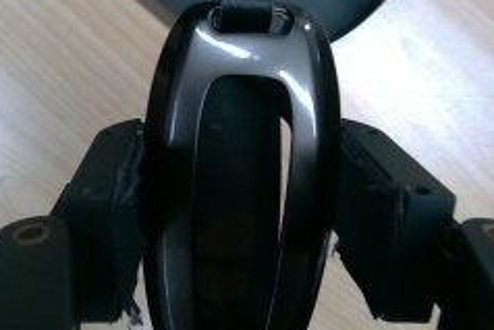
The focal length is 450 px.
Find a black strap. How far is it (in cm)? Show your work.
Location: (243, 15)
Endpoints: (221, 5), (272, 5)
Span in pixels = 272 - 221 = 51 px
Real span: about 1.0 cm
Depth = focal length * real span / span in pixels = 450 * 1.0 / 51 = 8.8 cm
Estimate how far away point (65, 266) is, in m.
0.062
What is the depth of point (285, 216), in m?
0.094
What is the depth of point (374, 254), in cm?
7.9
